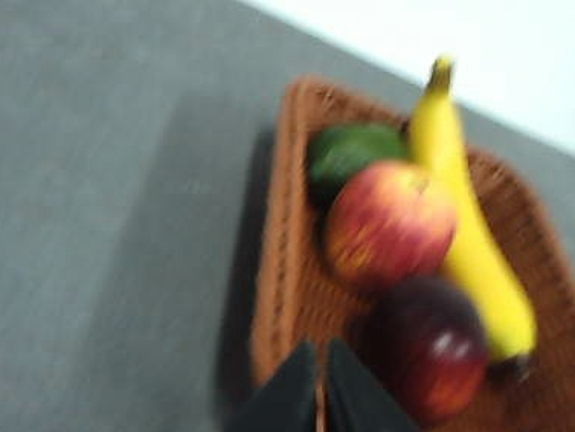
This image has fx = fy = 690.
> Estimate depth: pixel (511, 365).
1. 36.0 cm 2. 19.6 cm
1.
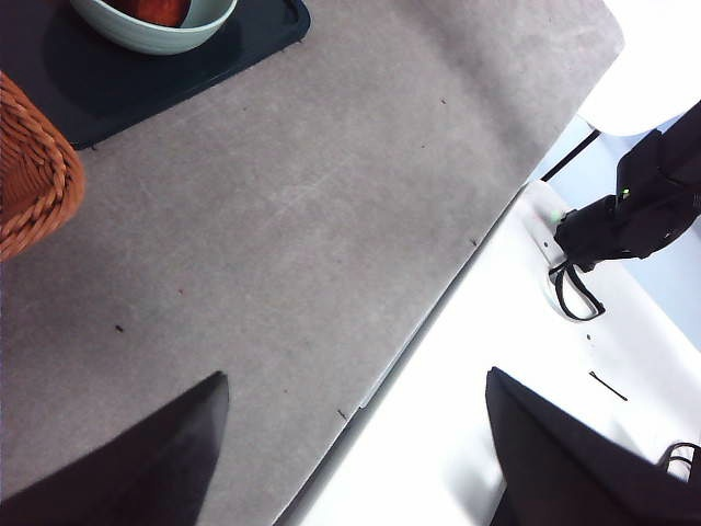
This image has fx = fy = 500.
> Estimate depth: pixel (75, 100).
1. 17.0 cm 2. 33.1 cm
2.
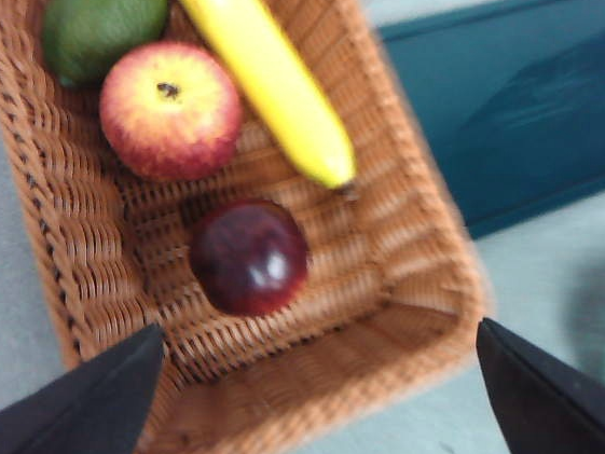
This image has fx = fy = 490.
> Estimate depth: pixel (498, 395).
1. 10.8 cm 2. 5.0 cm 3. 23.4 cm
1.
